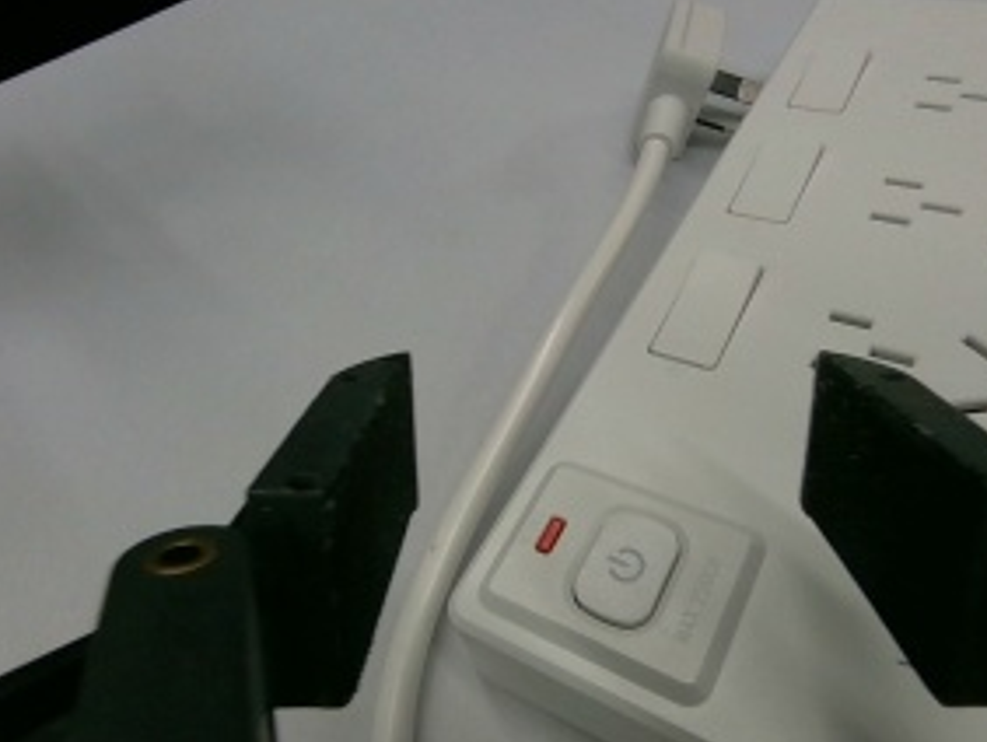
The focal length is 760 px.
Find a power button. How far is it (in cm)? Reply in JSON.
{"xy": [628, 561], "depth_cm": 11.9}
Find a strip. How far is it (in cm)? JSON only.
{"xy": [887, 236], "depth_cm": 15.8}
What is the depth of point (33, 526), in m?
0.177
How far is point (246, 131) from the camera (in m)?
0.283
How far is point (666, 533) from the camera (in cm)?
12.1
